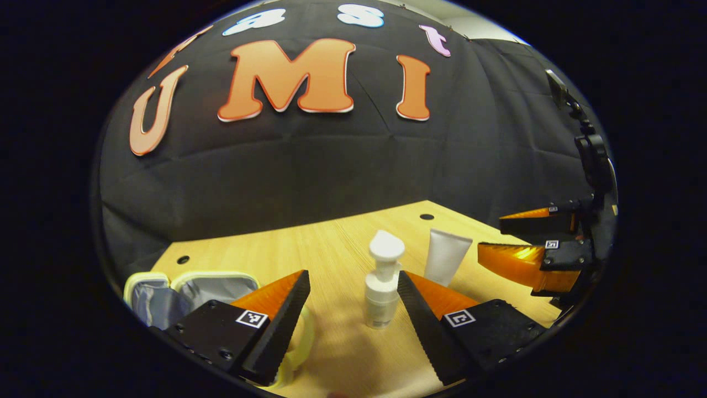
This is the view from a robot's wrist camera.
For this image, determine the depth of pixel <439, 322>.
Its depth is about 6.4 centimetres.
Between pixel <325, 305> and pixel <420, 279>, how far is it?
I get 25.5 centimetres.
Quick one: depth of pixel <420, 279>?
Its depth is about 12.1 centimetres.
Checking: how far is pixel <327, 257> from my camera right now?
Depth: 44.0 centimetres.
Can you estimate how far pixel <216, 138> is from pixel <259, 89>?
I'd say 19.3 centimetres.
